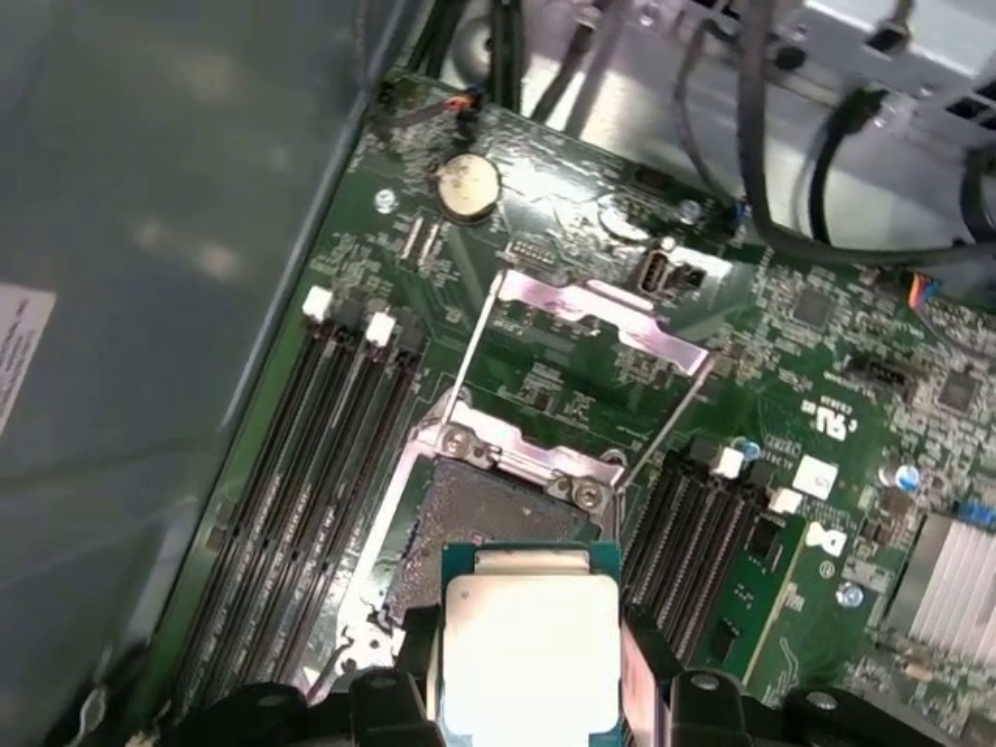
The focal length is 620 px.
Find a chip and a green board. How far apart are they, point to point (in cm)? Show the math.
Chip: at (959, 388), depth ≈ 20.9 cm
Green board: at (579, 217), depth ≈ 20.5 cm
Gap in the image plane ≈ 14.3 cm
Depth gap = 20.9 - 20.5 = 0.4 cm
Distance = sqrt(gap in the image plane^2 + depth gap^2) = sqrt(14.3^2 + 0.4^2) = 14.3 cm
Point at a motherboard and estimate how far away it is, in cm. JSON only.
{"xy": [537, 343], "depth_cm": 20.5}
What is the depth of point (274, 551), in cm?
19.9
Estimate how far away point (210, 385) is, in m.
0.172
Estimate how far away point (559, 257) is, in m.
0.205
